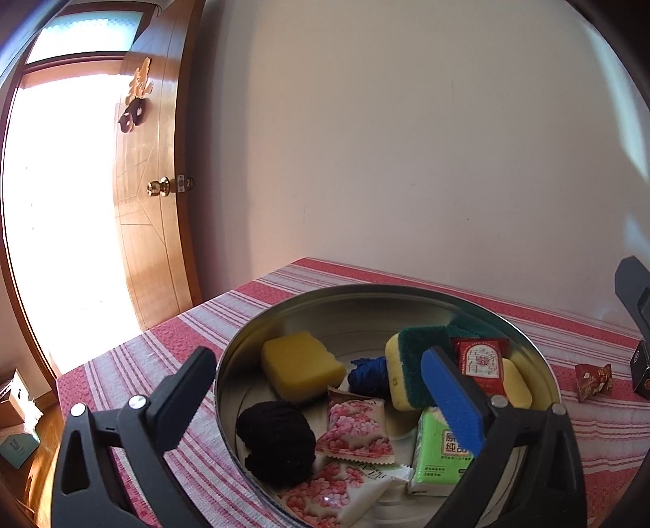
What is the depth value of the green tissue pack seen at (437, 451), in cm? 11.7
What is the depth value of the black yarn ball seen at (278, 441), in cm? 12.2
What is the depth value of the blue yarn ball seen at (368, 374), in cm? 19.5
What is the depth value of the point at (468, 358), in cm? 16.3
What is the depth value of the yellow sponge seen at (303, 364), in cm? 20.4
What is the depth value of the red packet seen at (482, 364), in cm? 15.3
